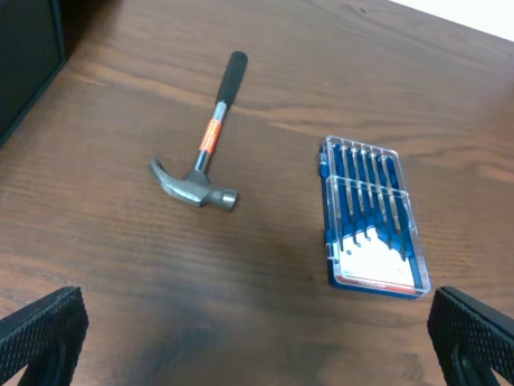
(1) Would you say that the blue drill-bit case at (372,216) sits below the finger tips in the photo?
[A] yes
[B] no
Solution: B
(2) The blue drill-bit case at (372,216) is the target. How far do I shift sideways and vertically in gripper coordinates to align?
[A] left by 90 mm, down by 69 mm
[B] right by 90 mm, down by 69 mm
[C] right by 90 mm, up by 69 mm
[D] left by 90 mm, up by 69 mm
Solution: B
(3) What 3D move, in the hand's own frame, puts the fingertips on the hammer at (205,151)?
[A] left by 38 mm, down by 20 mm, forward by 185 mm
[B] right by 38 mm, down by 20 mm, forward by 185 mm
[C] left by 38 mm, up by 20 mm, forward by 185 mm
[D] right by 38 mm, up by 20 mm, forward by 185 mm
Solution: A
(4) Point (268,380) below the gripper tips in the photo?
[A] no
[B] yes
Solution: B
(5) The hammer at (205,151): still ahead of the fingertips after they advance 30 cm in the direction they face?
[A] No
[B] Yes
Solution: A
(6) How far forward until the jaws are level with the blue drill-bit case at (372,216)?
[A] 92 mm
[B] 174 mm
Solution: B
